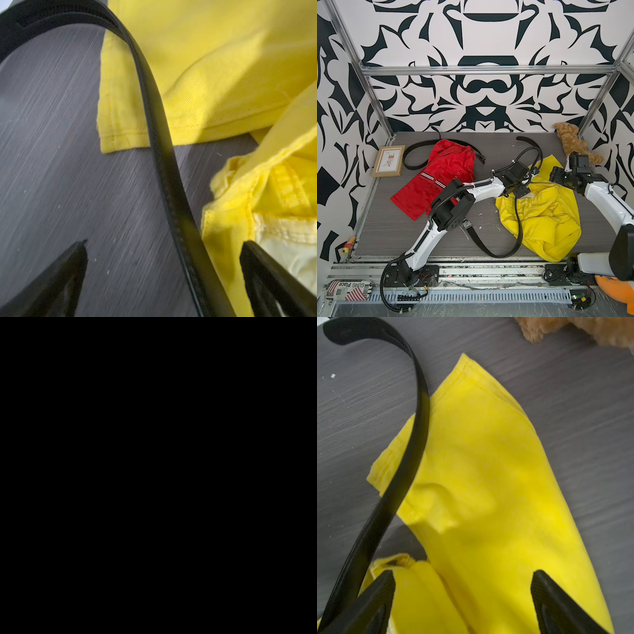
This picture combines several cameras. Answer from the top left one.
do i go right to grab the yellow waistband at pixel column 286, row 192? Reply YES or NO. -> YES
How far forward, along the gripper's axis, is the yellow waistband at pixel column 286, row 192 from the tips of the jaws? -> 1.8 centimetres
